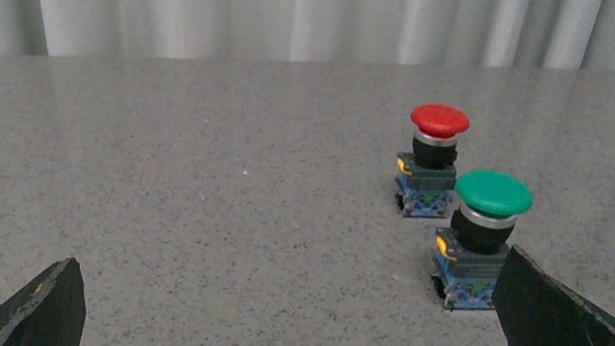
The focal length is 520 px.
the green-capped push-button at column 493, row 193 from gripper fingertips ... 8 inches.
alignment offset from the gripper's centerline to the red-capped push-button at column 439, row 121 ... Right 5 inches; down 3 inches.
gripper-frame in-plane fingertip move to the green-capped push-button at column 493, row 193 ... Right 5 inches; down 3 inches.
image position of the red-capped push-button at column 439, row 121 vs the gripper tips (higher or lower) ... Higher.
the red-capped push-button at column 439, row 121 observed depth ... 14 inches.
